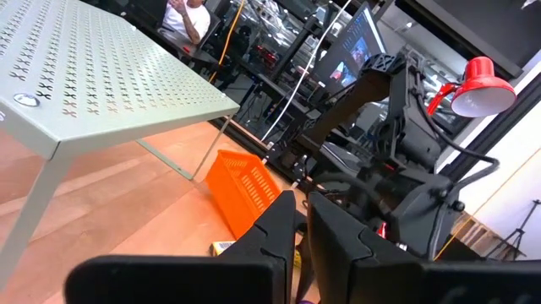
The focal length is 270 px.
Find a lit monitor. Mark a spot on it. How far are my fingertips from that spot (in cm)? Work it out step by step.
Where the fingertips would meet: at (297, 203), depth ≈ 11.0 cm
Lit monitor: at (355, 51), depth ≈ 136.5 cm
Forward = object depth − fingertip depth = 136.5 − 11.0 = 125.5 cm
Right of the fingertips ≈ 40.5 cm
Down from the fingertips ≈ -54.2 cm
Total distance = √(forward² + right² + down²) = √(125.5² + 40.5² + (-54.2)²) = 142.6 cm
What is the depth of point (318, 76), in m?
1.308
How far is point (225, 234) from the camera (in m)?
0.410
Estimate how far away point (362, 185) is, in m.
0.348
